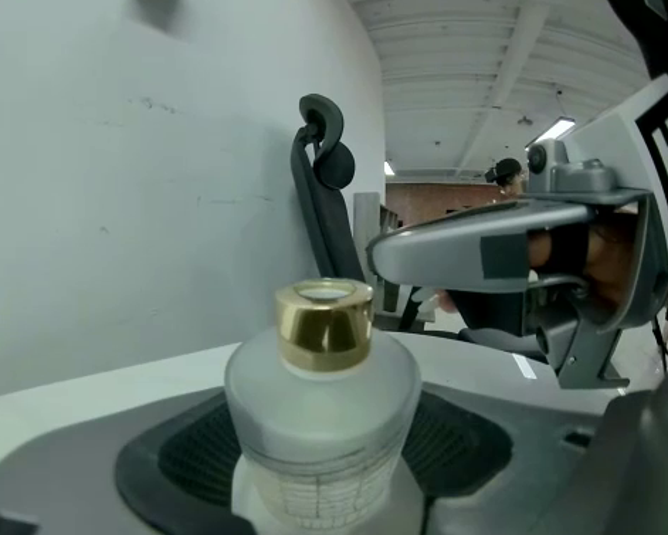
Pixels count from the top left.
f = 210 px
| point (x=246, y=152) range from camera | 43.0 cm |
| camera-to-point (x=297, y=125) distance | 59.7 cm |
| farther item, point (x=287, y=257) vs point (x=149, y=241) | point (x=287, y=257) |
